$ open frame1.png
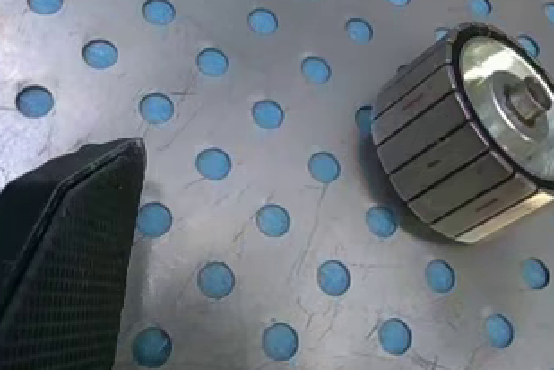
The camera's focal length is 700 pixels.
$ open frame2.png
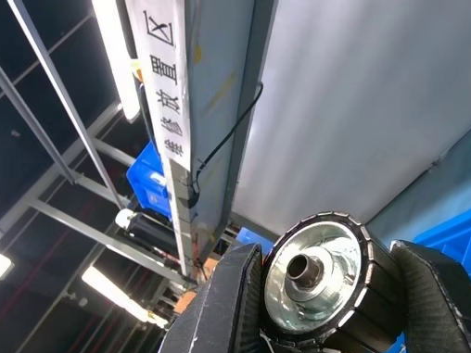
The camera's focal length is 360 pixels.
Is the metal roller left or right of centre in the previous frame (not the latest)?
right
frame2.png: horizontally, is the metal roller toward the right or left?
right
